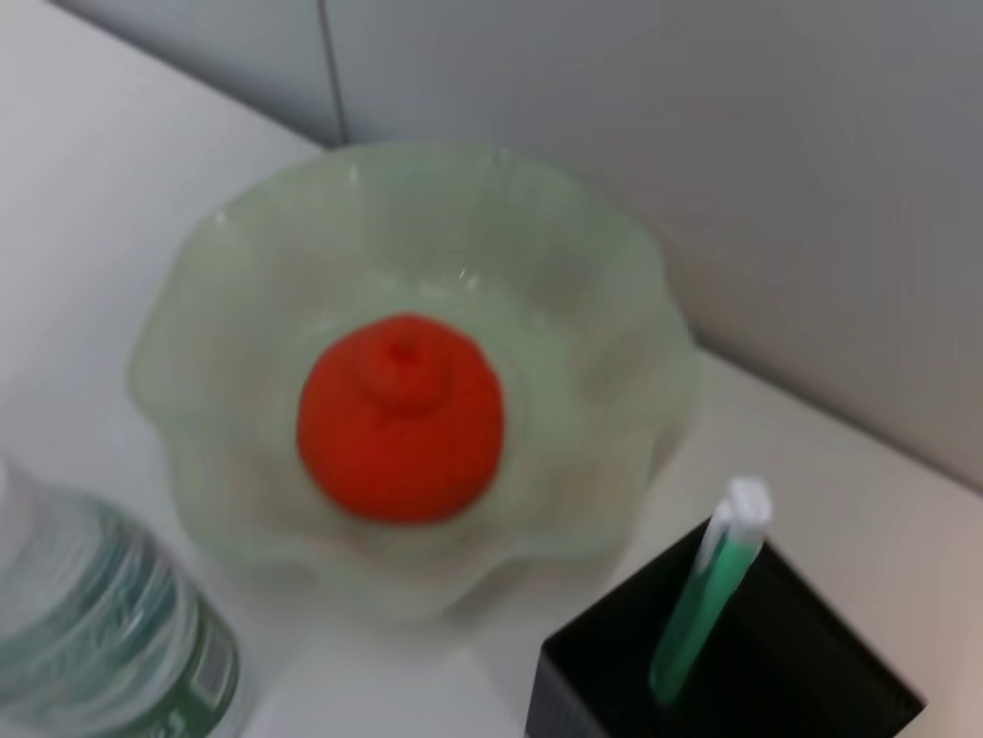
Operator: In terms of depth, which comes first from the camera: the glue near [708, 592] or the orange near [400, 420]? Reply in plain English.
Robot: Between the glue near [708, 592] and the orange near [400, 420], the one that comes first in depth is the glue.
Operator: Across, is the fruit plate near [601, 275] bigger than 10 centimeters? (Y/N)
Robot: Y
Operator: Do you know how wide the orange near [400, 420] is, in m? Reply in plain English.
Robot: Side to side, the width of the orange near [400, 420] is about 0.079 meters.
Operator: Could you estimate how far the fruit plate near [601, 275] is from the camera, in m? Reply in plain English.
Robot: The z-distance from the camera to the fruit plate near [601, 275] is 0.401 meters.
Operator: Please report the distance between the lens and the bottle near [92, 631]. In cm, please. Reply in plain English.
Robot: The distance from the camera to the bottle near [92, 631] is 23.1 centimeters.
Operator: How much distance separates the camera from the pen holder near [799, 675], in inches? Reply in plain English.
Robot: From the lens, the pen holder near [799, 675] is about 11.0 inches away.
